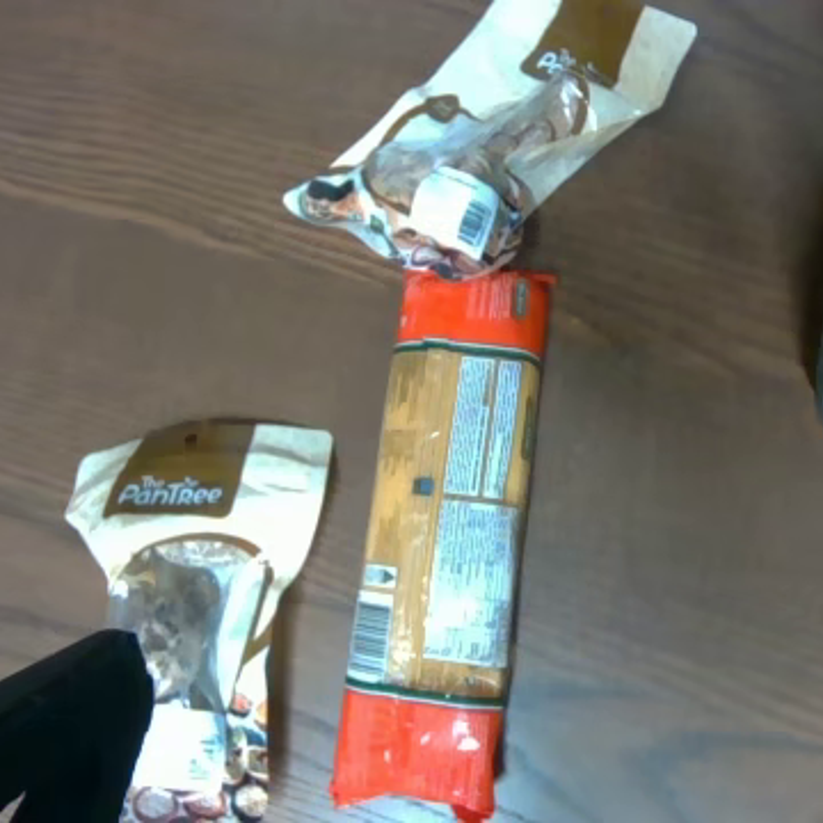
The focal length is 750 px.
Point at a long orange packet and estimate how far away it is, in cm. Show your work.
Position in the image: (456, 456)
Endpoints: (369, 532), (516, 548)
Apparent span = sqrt((516 - 369)^2 + (548 - 532)^2) = 148 px
True span ≈ 7.9 cm
Distance from the camera = focal length * true span / apparent span = 750 * 7.9 / 148 = 40.0 cm
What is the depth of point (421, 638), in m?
0.374
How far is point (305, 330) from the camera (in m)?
0.449
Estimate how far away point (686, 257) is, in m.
0.444
